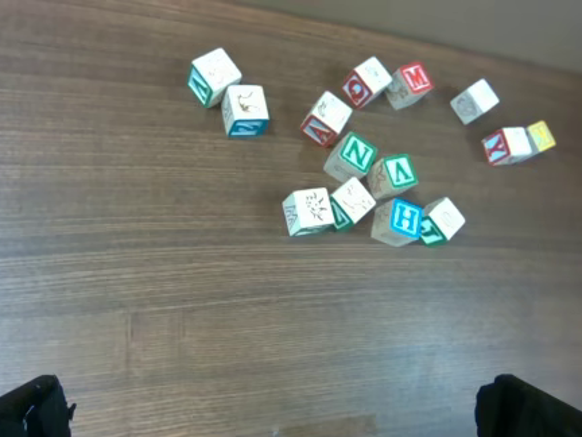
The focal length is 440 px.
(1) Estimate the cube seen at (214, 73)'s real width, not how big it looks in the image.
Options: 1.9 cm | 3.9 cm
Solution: 3.9 cm
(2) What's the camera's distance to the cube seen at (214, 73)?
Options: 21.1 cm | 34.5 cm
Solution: 34.5 cm
